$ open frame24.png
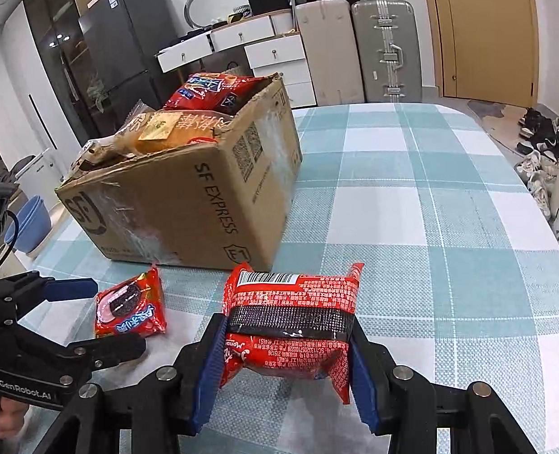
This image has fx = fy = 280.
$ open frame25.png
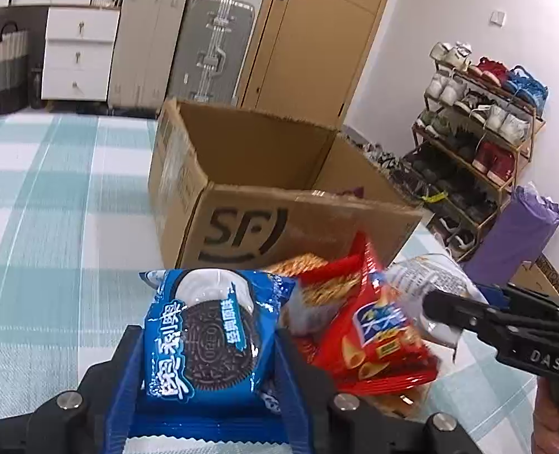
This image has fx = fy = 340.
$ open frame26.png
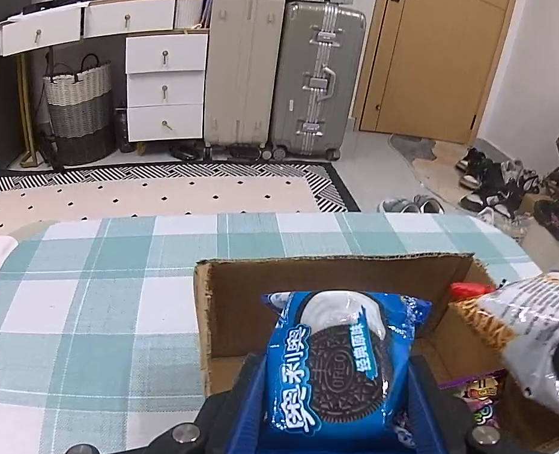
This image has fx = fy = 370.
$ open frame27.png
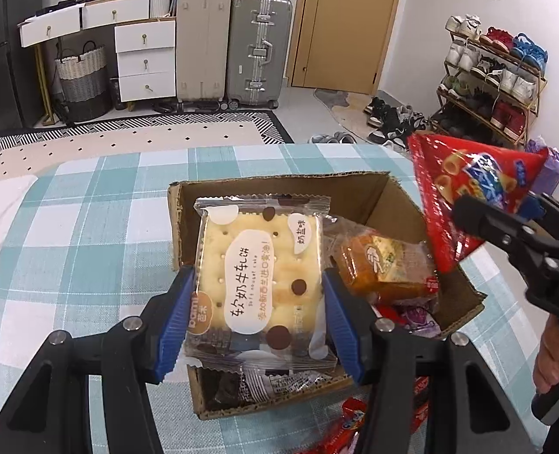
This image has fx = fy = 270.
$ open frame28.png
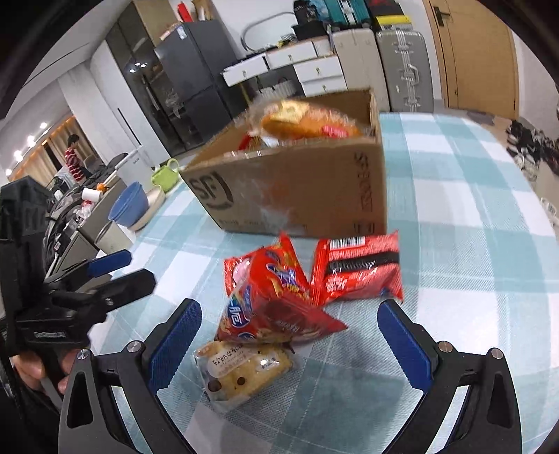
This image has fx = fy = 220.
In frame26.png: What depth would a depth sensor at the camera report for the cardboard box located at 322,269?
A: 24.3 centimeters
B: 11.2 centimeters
A
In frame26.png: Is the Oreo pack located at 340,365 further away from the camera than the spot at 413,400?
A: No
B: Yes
B
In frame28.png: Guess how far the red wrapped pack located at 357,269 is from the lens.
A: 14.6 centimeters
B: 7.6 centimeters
A
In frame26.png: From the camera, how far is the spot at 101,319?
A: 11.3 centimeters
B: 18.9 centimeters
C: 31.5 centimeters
C
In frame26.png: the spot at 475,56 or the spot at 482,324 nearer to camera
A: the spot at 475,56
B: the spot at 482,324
B
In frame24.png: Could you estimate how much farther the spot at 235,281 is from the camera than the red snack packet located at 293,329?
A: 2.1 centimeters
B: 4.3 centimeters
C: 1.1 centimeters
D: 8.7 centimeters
A
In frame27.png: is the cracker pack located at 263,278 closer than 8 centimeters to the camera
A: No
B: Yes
A
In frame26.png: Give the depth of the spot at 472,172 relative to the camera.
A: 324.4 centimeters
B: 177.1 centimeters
B
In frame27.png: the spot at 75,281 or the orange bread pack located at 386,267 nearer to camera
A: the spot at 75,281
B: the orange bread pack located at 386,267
B
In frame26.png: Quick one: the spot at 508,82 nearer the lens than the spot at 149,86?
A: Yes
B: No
B
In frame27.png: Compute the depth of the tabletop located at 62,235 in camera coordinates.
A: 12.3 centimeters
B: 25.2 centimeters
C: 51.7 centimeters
B
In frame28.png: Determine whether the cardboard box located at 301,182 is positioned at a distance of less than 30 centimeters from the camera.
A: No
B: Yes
B
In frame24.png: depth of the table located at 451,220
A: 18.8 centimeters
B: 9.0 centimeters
A
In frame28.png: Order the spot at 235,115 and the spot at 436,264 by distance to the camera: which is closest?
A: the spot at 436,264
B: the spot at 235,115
A
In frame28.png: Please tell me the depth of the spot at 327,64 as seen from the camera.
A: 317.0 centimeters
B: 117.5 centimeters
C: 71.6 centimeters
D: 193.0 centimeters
B
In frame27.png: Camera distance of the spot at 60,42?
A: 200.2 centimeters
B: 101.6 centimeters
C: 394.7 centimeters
B
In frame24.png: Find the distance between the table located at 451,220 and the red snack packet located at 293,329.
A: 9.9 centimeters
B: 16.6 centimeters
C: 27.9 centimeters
B
